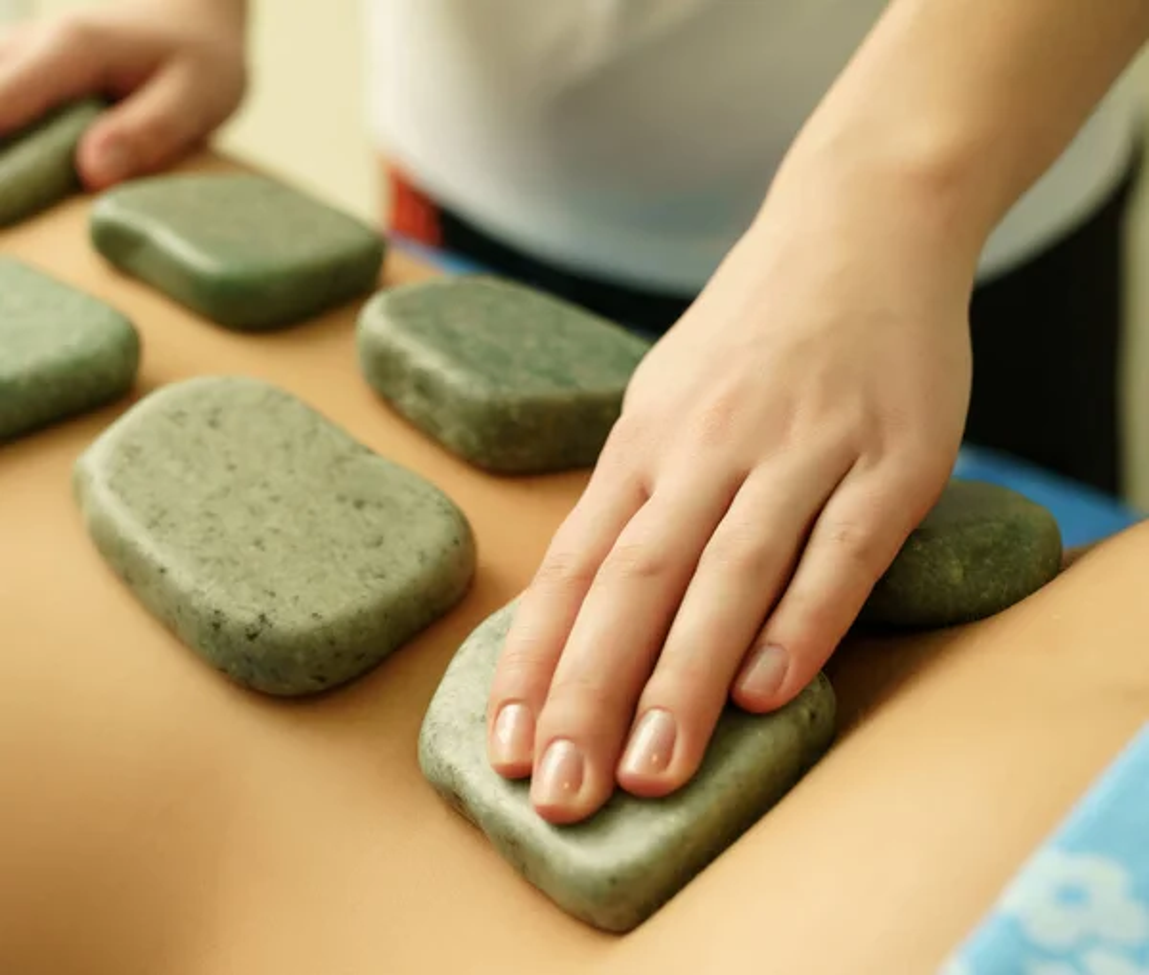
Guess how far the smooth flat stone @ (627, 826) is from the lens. 388mm
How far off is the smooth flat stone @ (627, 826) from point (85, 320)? 224mm
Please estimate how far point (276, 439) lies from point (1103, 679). 216mm
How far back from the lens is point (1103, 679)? 379mm
